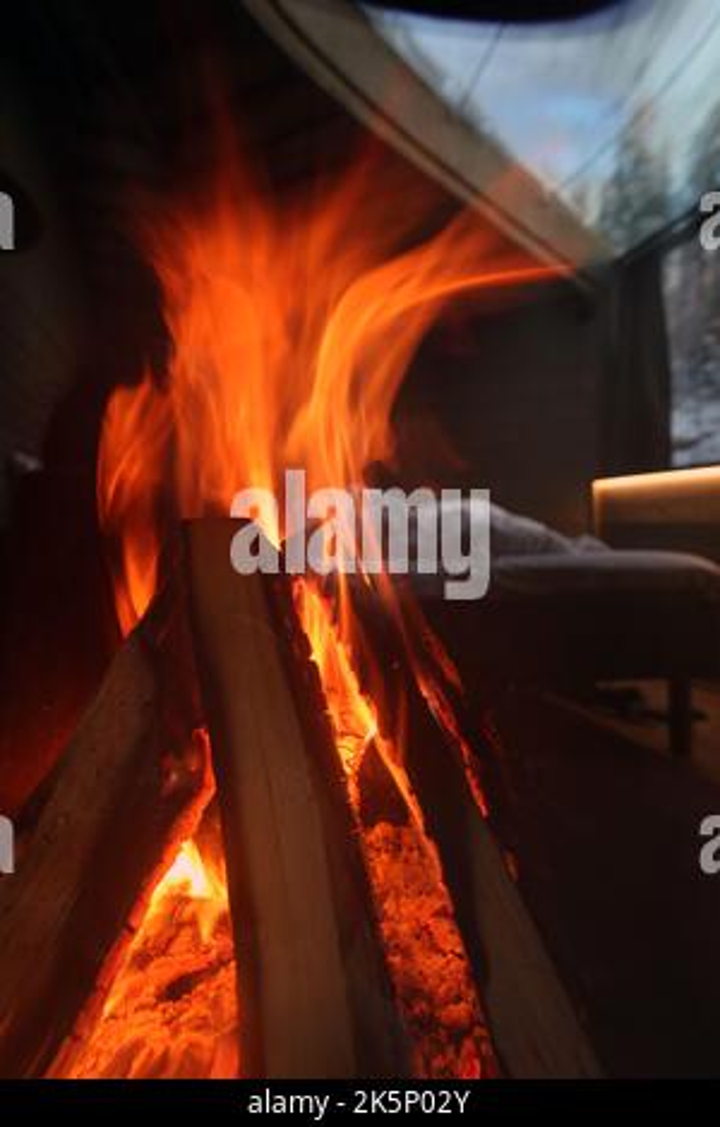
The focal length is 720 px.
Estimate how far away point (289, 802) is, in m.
0.368
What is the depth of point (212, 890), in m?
0.399
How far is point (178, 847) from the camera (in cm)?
40.3
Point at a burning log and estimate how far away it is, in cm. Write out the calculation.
Location: (284, 838)
Opposite edges: (222, 521), (337, 1073)
Apparent size = sqrt((337 - 222)**2 + (1073 - 521)**2) = 564 px
Actual size ~ 28.0 cm
Depth = focal length * actual size / apparent size = 720 * 28.0 / 564 = 35.7 cm
